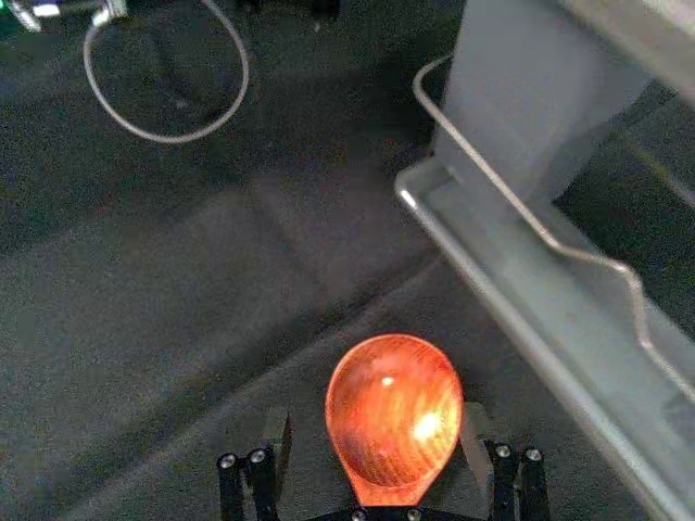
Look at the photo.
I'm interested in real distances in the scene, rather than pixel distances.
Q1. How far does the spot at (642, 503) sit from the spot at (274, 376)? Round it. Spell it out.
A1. eighteen centimetres

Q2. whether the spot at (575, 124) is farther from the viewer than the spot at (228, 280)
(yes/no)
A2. no

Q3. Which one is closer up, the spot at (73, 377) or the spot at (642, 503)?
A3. the spot at (642, 503)

